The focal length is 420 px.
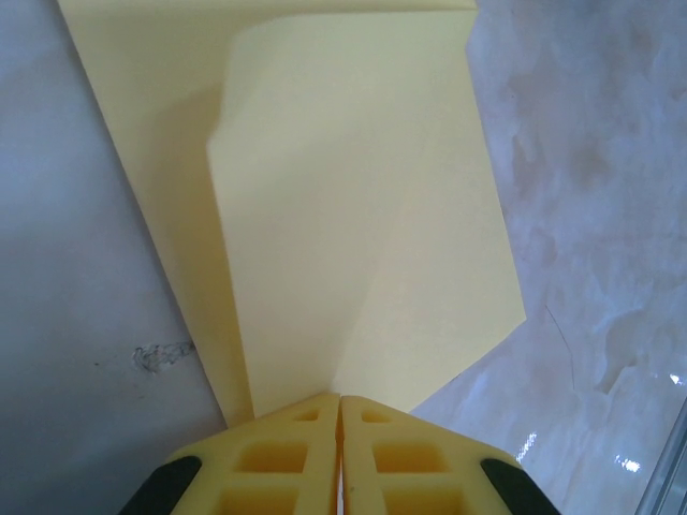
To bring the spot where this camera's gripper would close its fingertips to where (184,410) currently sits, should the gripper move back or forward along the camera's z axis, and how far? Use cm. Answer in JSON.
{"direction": "back", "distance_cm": 1.7}

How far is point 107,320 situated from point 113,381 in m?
0.010

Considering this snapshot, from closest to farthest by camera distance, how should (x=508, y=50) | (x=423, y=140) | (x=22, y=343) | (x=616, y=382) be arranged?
1. (x=22, y=343)
2. (x=423, y=140)
3. (x=508, y=50)
4. (x=616, y=382)

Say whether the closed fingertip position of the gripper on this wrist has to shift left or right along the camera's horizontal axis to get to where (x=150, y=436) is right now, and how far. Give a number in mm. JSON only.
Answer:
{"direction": "left", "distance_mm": 34}

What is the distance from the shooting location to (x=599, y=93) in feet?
0.515

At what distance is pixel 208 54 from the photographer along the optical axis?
0.244 feet

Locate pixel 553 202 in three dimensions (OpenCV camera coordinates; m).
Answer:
(0.073, -0.020, 0.142)

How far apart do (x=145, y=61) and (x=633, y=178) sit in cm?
18.9

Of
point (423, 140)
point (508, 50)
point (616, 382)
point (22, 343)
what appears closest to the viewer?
point (22, 343)

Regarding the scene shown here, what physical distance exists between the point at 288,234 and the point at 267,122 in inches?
0.86

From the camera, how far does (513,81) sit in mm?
128

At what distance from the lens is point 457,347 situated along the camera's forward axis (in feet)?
0.382

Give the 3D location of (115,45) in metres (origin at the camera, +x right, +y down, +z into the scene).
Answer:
(-0.035, -0.034, 0.066)

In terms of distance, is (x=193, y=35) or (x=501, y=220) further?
(x=501, y=220)

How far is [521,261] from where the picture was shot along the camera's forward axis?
0.133m

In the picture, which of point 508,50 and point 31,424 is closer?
point 31,424

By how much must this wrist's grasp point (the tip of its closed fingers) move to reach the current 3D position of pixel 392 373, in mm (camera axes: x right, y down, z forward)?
(13, -7, 10)

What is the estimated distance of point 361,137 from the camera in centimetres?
9.4

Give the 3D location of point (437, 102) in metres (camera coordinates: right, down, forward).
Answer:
(0.026, -0.040, 0.107)

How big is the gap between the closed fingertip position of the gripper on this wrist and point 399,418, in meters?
0.021

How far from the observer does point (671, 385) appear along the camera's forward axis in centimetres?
20.7

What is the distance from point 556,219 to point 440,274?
0.197 ft

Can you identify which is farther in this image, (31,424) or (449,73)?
(449,73)

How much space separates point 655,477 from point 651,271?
101 mm

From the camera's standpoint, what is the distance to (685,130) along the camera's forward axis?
0.670 ft

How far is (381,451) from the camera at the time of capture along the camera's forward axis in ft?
0.229

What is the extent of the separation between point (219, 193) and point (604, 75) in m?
0.159
